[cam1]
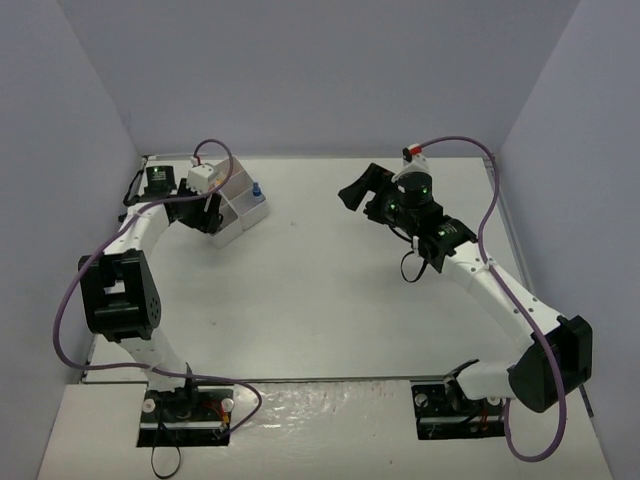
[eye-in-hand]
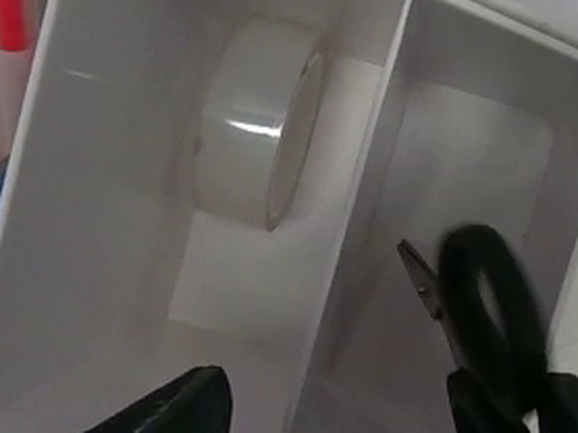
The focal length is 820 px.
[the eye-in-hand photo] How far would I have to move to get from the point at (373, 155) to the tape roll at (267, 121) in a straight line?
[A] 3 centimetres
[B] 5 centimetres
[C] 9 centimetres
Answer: A
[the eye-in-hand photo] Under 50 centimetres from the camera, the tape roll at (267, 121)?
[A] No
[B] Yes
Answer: B
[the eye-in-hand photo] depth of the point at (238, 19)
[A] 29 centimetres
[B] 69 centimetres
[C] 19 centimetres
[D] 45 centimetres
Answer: C
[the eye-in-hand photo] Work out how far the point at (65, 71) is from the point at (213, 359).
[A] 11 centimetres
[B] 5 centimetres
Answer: A
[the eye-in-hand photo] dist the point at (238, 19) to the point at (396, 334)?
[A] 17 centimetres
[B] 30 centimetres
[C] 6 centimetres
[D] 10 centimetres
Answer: D
